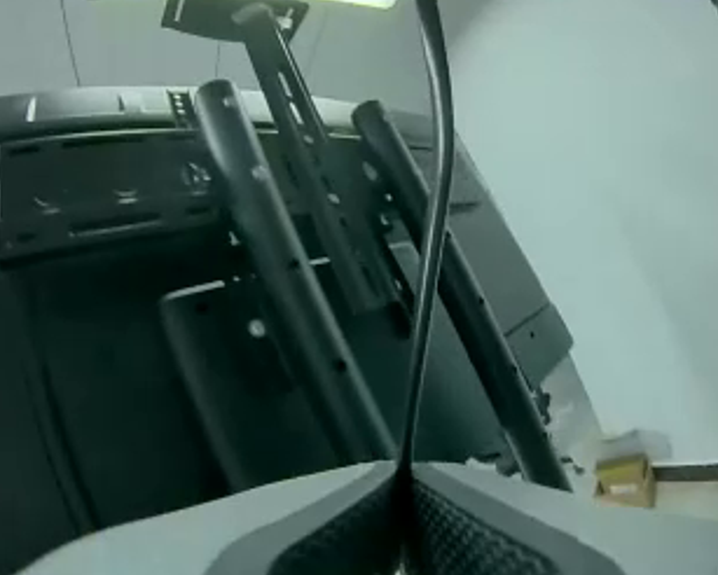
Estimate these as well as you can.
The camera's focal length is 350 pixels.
I want to know how far pixel [466, 377] is from the camera. Answer in cm.

45

Does the gap between the lens and pixel [417, 136] exceed 40 cm? True or false?

true

Along the viewing direction, how far away is pixel [527, 241]? Answer in cm.

153

how far is pixel [157, 64] from pixel [417, 136] in real life
Answer in cm.

153

distance from camera to pixel [307, 99]? Answer in cm.

45

How far is pixel [464, 139] to pixel [466, 377]? Answer in cm.

156

Find the real distance, not the image one, between pixel [380, 29] and pixel [307, 99]. Answer in cm.

186

Please tell me the depth of pixel [380, 29] as seen from the camera. Answer in cm.

180

